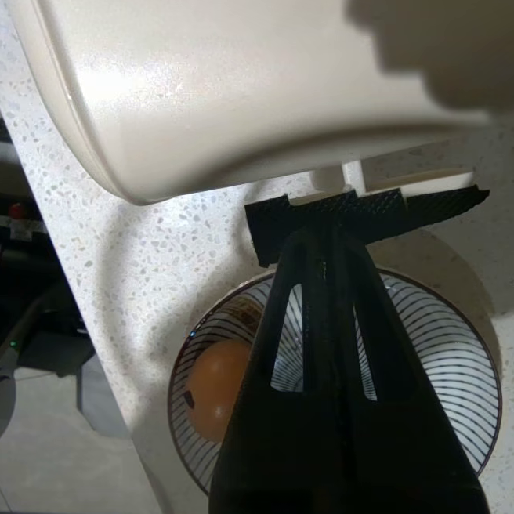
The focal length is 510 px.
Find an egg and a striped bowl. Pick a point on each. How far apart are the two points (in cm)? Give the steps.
Egg: at (212, 389), depth: about 26.1 cm
Striped bowl: at (459, 362), depth: about 26.0 cm
Difference in the image plane: about 12.8 cm
Depth difference = 26.1 - 26.0 = 0.1 cm
Total distance = sqrt(difference in the image plane^2 + depth difference^2) = sqrt(12.8^2 + 0.1^2) = 12.8 cm
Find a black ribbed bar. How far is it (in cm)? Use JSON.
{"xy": [436, 205], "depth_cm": 12.5}
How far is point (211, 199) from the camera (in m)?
0.271
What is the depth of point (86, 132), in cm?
10.3
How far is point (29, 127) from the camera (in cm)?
26.4
